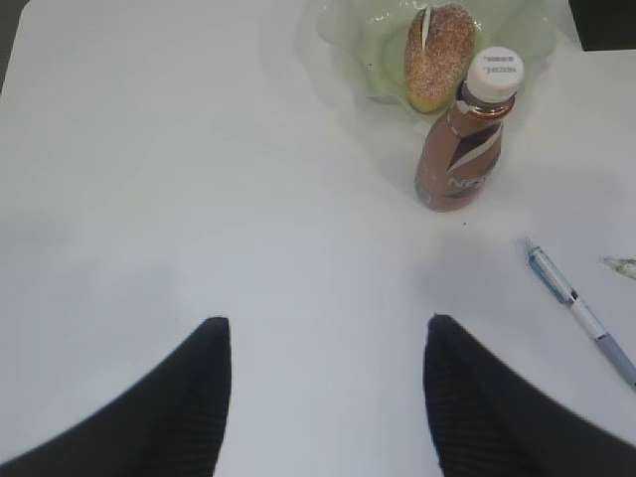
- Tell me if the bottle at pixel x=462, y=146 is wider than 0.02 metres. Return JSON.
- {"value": true}
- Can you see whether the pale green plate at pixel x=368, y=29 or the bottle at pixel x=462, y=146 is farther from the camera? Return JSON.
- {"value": "pale green plate"}
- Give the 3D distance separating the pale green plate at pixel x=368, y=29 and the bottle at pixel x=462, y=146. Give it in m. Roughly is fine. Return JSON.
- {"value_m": 0.23}
